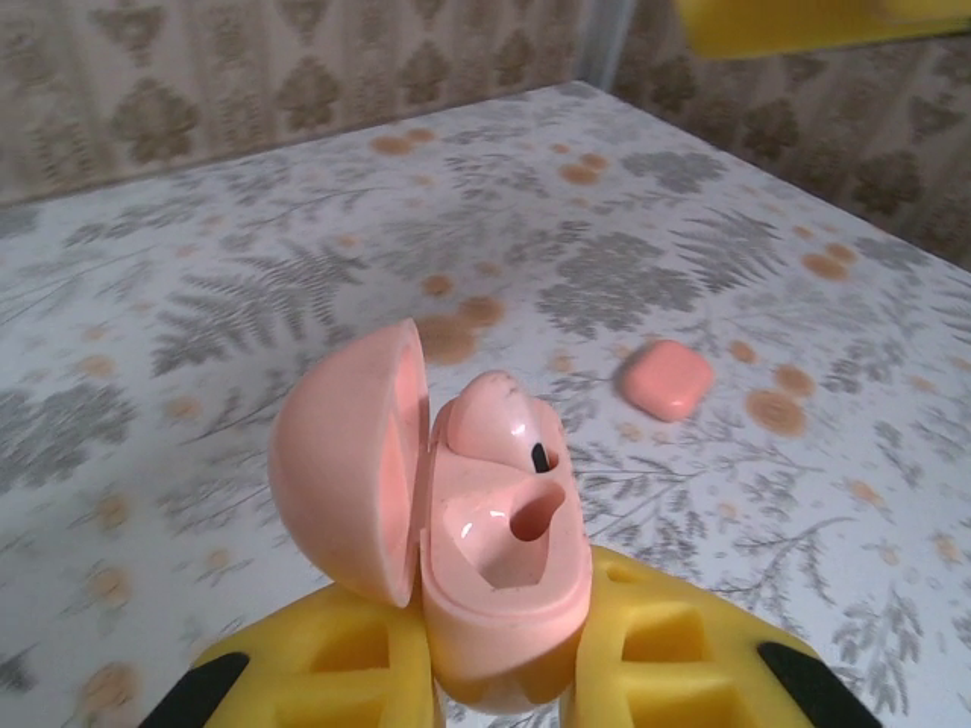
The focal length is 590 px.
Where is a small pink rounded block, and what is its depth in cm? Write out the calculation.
Pixel: (669, 379)
Endpoints: (639, 359), (697, 403)
Span in the image = √((697 - 639)² + (403 - 359)²) = 73 px
True span ≈ 4.3 cm
Distance from the camera = focal length × true span / span in the image = 590 × 4.3 / 73 = 34.8 cm
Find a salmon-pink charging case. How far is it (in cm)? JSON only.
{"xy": [380, 501], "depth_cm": 5.9}
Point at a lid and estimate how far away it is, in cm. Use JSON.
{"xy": [349, 440], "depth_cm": 6.3}
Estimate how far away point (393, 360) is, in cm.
7.7
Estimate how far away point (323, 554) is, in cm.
6.3
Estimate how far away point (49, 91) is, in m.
0.41
